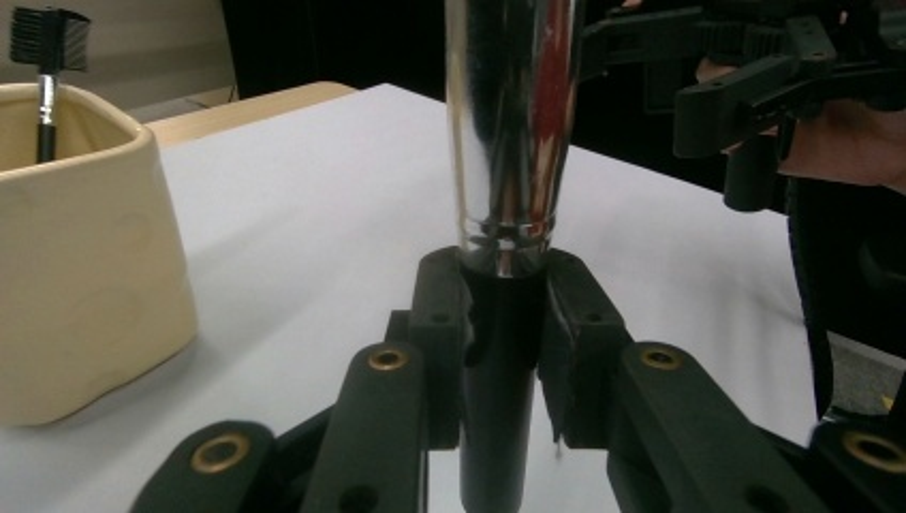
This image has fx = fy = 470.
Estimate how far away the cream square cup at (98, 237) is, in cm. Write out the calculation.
Real size: about 12.2 cm
Edges: (98, 99), (98, 396)
Apparent size = 396 - 99 = 297 px
Distance from the camera = focal length * real size / apparent size = 470 * 12.2 / 297 = 19.3 cm
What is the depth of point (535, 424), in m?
0.223
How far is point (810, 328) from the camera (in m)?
0.308
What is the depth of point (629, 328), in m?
0.292
